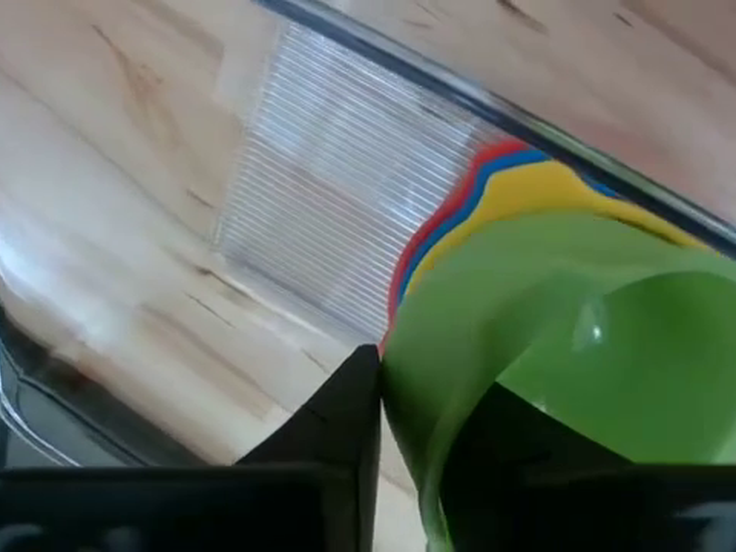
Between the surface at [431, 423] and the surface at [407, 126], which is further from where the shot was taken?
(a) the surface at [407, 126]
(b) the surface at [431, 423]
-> (a)
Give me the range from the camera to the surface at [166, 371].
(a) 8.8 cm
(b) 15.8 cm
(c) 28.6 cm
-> (c)
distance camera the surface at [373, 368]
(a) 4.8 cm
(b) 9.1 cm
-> (b)
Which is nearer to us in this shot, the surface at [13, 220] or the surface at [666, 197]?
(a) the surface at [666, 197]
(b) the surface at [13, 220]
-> (a)
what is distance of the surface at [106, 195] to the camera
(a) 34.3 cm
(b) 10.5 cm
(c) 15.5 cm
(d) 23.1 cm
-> (d)
